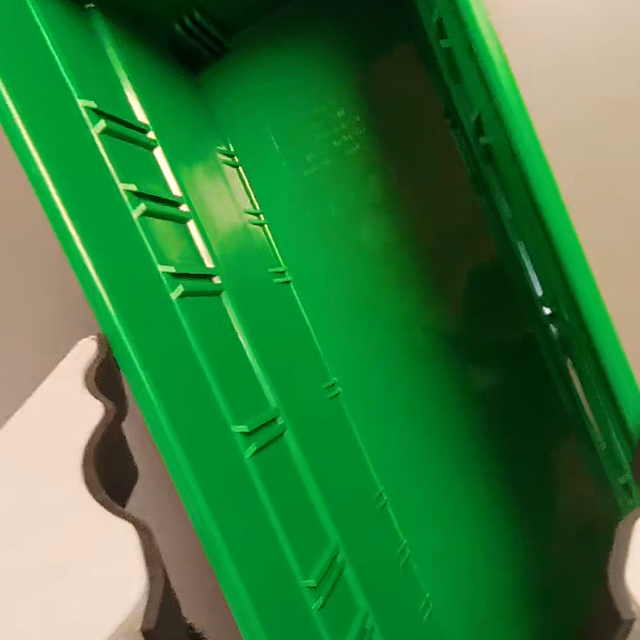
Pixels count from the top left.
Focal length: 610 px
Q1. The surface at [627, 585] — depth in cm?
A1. 6.5 cm

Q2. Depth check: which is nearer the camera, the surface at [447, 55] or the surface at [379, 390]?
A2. the surface at [447, 55]

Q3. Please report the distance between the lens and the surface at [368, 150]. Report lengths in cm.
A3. 23.0 cm

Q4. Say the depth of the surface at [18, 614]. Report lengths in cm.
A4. 7.0 cm

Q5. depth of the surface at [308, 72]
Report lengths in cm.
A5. 23.5 cm

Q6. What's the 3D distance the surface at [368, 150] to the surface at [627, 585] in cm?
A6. 18.9 cm

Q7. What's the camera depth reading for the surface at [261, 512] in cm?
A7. 16.8 cm

